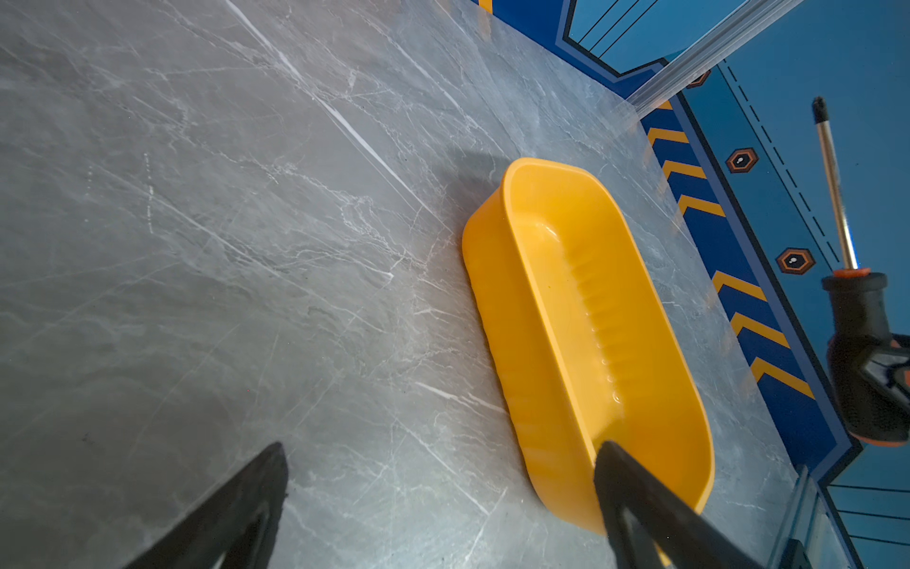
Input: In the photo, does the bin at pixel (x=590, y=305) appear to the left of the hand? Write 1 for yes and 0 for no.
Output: 0
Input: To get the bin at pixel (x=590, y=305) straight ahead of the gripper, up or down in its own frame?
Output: For pointing at the bin at pixel (x=590, y=305), the required vertical shift in the gripper frame is down.
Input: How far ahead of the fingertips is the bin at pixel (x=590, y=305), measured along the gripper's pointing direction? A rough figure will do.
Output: The remaining forward travel before the fingers are even with the bin at pixel (x=590, y=305) is 8 in.
